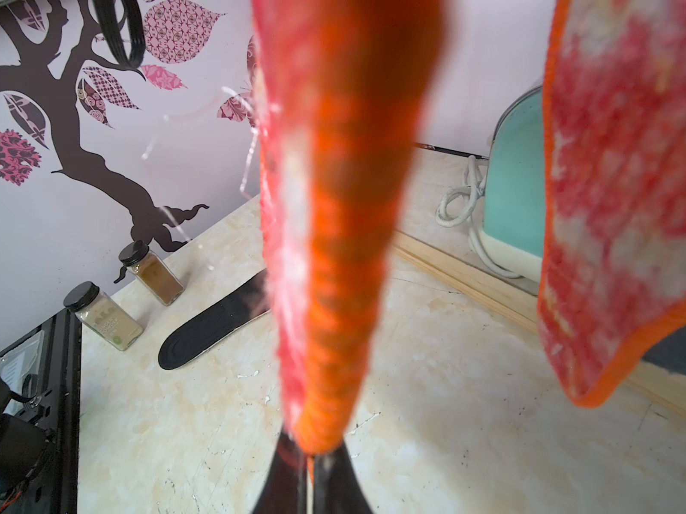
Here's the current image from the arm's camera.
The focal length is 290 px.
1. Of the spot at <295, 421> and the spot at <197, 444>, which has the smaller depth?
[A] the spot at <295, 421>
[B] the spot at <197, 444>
A
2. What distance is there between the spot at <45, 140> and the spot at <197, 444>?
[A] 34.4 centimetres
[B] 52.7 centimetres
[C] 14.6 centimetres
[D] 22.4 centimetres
B
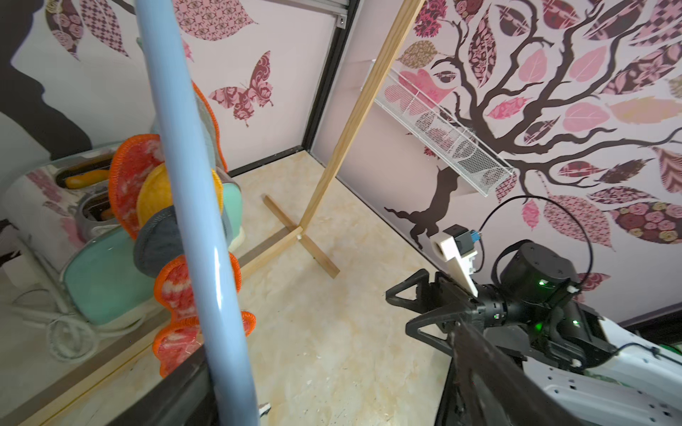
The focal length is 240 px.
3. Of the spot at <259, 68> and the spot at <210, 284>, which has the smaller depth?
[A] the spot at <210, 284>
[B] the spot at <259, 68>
A
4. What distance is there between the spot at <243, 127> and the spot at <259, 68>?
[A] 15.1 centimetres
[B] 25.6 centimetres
A
